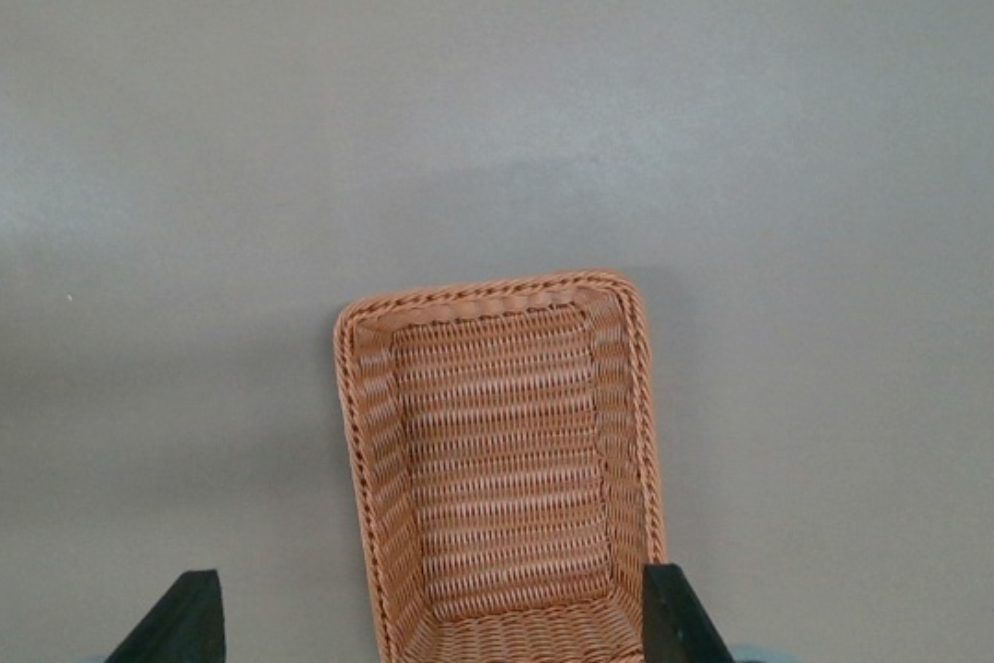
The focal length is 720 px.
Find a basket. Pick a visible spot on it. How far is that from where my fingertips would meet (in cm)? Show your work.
Where the fingertips would meet: pixel (434, 579), depth: about 16.4 cm
Basket: pixel (499, 398), depth: about 62.0 cm
Ahead = object depth - fingertip depth = 62.0 - 16.4 = 45.6 cm
Right of the fingertips: about 2.7 cm
Down from the fingertips: about 0.9 cm
Straight-line distance = sqrt(ahead^2 + right^2 + down^2) = sqrt(45.6^2 + 2.7^2 + 0.9^2) = 45.7 cm
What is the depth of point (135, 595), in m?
0.652
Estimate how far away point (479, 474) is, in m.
0.629
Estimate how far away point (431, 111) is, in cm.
59.1
